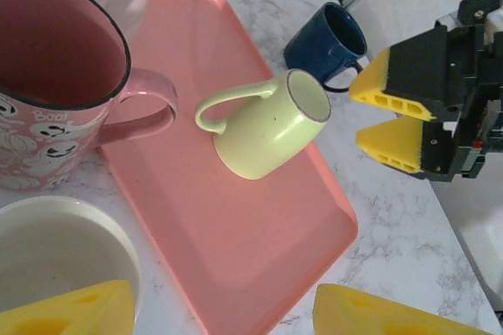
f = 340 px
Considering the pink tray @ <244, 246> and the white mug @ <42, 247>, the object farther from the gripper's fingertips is the pink tray.
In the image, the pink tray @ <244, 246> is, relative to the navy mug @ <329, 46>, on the left.
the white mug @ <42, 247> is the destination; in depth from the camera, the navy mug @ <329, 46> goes closer
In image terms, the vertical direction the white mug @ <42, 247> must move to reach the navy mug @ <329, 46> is up.
